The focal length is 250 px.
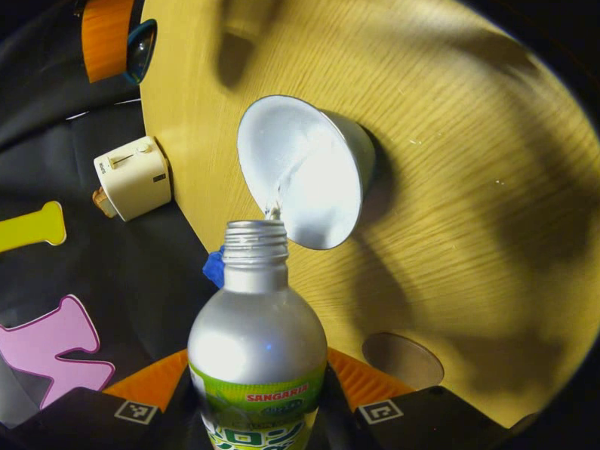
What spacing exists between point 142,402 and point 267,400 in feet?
0.168

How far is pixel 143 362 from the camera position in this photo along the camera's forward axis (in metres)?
0.324

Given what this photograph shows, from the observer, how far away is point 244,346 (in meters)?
0.074

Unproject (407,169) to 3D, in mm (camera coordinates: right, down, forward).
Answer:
(60, -35, 121)

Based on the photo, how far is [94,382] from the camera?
23.2cm

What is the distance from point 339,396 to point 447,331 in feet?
0.371

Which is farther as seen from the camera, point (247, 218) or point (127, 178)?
point (127, 178)

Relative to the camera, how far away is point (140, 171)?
0.421 m

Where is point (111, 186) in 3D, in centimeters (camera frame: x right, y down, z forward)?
(-38.3, -10.3, 38.2)

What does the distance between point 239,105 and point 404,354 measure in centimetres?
30.8

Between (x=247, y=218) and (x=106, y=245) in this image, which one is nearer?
(x=247, y=218)

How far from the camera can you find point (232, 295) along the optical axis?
88 millimetres

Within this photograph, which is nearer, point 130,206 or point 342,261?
point 342,261

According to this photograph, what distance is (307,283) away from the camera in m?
0.274

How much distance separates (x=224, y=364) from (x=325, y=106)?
0.533ft

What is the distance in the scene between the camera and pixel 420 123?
3.96 inches

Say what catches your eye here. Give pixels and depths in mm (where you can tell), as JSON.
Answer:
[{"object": "open teacup", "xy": [304, 171]}, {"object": "bottle", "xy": [256, 359], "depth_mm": 72}]

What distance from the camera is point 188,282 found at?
491 millimetres
